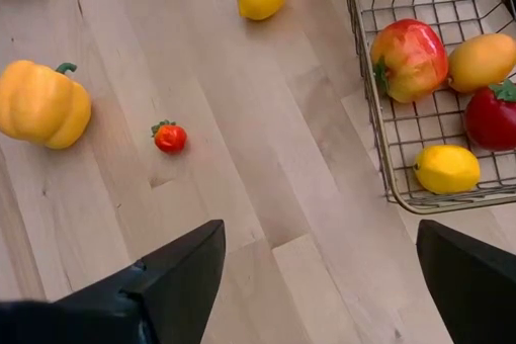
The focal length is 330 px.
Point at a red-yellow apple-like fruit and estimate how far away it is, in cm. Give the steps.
Location: (409, 61)
Edges: (390, 25), (429, 94)
Apparent span = sqrt((429 - 390)**2 + (94 - 25)**2) = 79 px
Physical span ~ 8.0 cm
Depth = focal length * physical span / apparent span = 330 * 8.0 / 79 = 33.4 cm
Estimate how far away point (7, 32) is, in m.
0.397
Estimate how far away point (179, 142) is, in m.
0.351
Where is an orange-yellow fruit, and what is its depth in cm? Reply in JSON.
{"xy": [483, 62], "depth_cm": 33.7}
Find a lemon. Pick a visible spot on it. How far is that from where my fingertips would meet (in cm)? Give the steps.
Where the fingertips would meet: at (325, 237), depth ~ 10.9 cm
Lemon: at (446, 169), depth ~ 32.2 cm
Forward = object depth - fingertip depth = 32.2 - 10.9 = 21.3 cm
Right of the fingertips ~ 14.0 cm
Down from the fingertips ~ -3.0 cm
Straight-line distance = sqrt(forward**2 + right**2 + down**2) = sqrt(21.3**2 + 14.0**2 + (-3.0)**2) = 25.7 cm
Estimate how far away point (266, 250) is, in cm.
35.4
